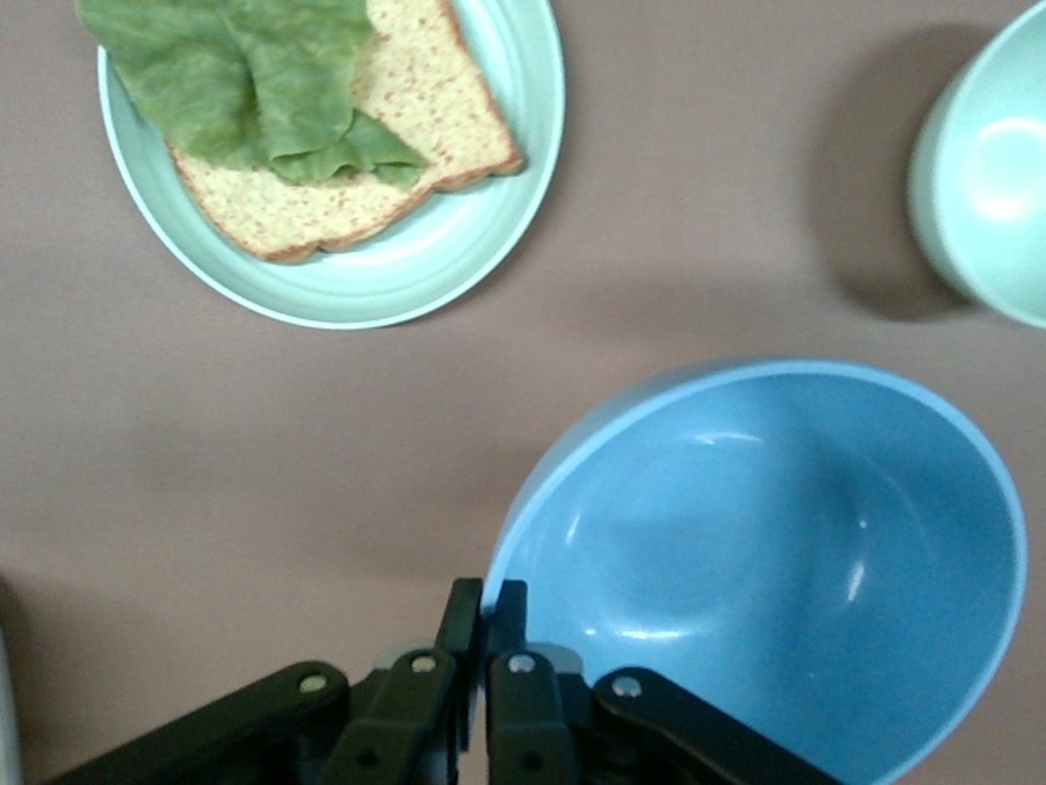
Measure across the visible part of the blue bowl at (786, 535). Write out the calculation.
True size ~ 12.3 cm
Edges: (548, 453), (1011, 634)
Size in pixels = sqrt((1011 - 548)**2 + (634 - 453)**2) = 497 px
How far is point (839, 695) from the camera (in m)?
0.182
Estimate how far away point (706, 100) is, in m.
0.295
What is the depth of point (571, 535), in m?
0.189
